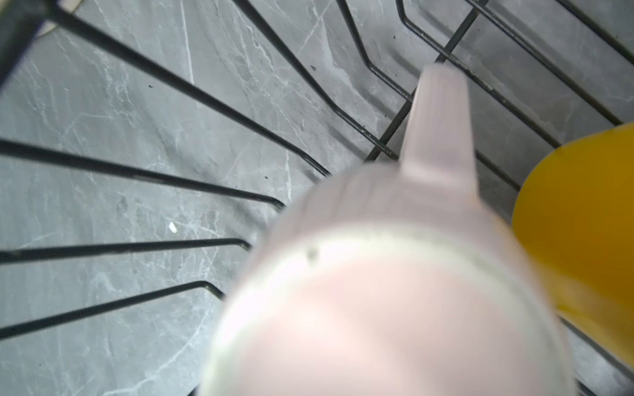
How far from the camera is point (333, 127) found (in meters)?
0.170

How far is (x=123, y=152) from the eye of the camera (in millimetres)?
194

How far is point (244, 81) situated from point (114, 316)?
0.145 metres

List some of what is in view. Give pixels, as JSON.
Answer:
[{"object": "pale-pink mug", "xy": [393, 340]}]

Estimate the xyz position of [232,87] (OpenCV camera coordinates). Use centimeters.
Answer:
(-4.4, -5.7, 18.1)

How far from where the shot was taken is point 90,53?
196 millimetres

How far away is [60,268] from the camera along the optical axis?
20.4 centimetres

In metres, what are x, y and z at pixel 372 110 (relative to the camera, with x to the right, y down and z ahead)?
(0.032, -0.045, 0.165)

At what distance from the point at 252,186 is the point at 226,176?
0.015 metres

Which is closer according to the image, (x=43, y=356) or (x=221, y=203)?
(x=221, y=203)

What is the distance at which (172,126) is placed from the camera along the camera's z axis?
188 mm

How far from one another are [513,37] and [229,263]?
0.642ft

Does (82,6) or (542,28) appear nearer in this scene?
(542,28)

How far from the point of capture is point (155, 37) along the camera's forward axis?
188 millimetres

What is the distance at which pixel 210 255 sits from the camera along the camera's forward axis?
18.6 centimetres

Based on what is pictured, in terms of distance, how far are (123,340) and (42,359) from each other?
0.047 m

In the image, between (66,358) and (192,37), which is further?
(66,358)

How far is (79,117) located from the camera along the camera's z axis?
0.198m
